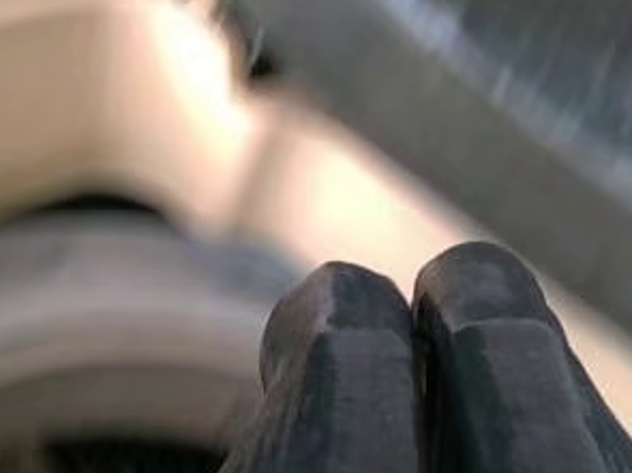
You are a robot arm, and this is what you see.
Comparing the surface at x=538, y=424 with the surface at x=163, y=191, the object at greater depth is the surface at x=163, y=191.
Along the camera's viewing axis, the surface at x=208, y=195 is thirty-nine centimetres out.
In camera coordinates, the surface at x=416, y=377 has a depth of seven centimetres.
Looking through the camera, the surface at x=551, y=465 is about six centimetres away.
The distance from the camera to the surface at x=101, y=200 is forty centimetres.
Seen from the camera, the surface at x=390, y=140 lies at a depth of thirty-four centimetres.
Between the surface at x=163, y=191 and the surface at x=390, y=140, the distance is eleven centimetres.
